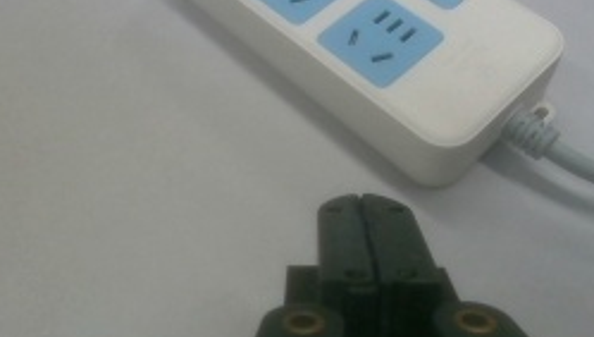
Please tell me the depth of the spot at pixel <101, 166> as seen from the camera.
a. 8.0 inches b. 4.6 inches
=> a
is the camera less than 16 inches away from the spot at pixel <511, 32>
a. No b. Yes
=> b
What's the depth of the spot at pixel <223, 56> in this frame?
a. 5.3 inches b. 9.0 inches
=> b
